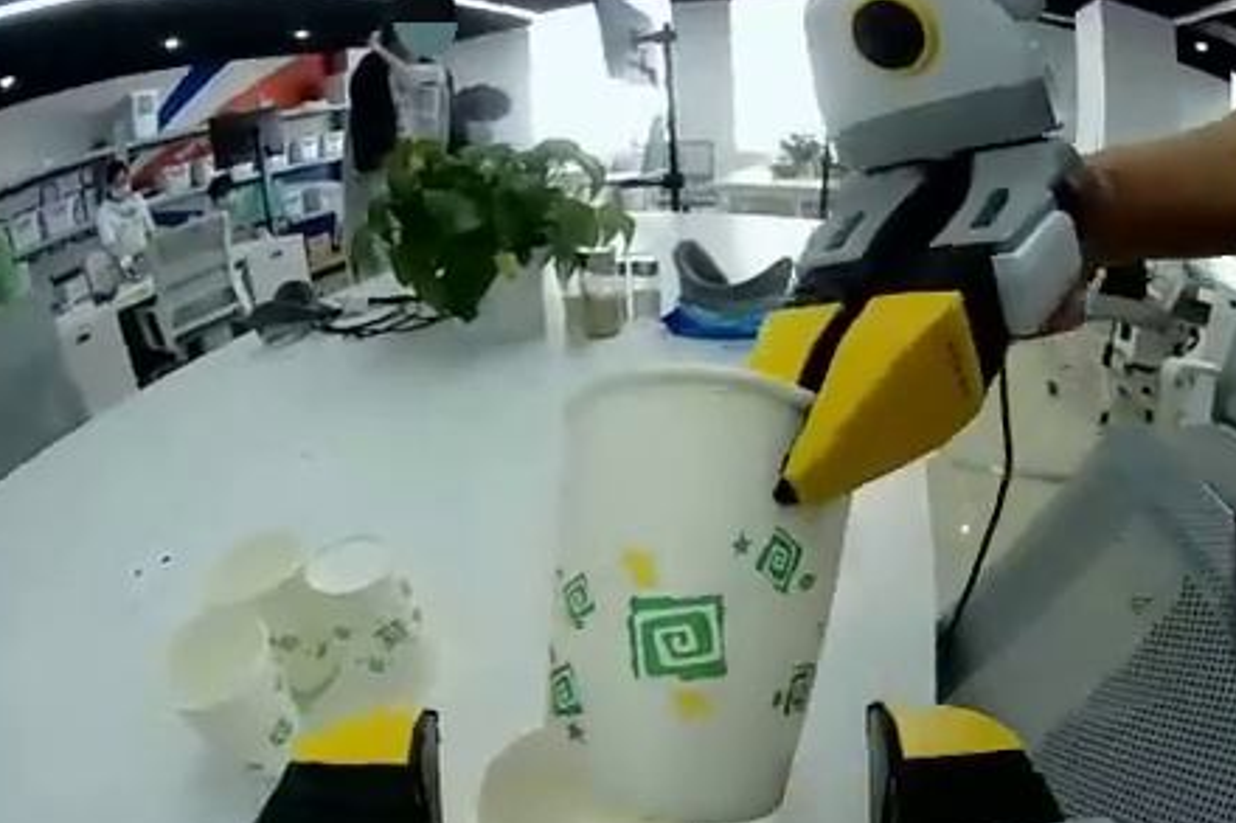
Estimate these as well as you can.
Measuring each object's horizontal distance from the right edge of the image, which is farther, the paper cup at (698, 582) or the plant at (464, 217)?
The plant.
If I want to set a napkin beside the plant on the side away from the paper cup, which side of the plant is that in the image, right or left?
Left.
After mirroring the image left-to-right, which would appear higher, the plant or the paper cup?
The plant.
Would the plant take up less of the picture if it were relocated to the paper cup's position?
No.
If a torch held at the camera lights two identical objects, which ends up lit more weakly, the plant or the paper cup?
The plant.
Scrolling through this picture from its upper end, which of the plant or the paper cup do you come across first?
The plant.
